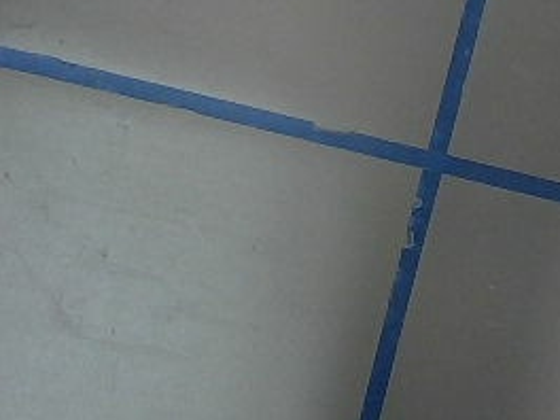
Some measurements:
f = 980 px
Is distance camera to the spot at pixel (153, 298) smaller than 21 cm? No.
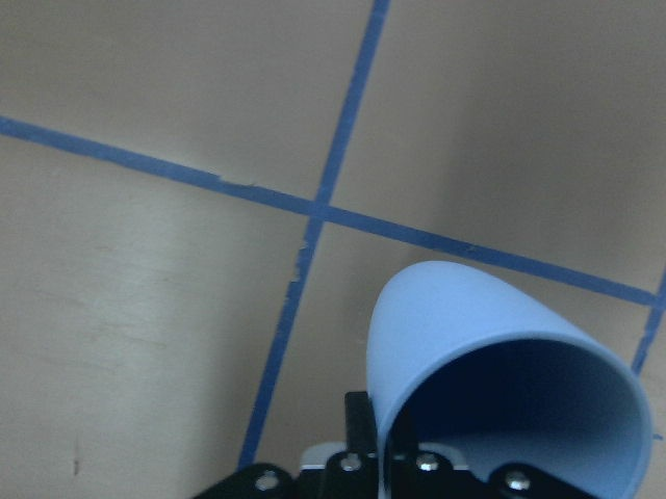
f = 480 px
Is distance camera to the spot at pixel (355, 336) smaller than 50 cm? Yes.
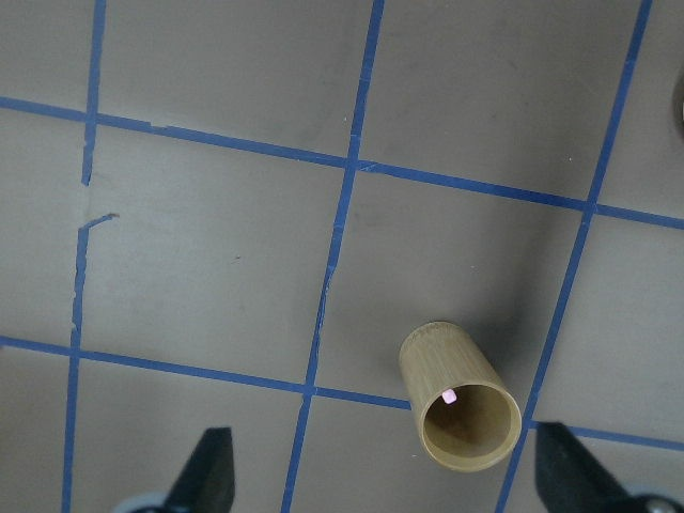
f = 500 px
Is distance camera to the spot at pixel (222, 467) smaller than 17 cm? Yes.
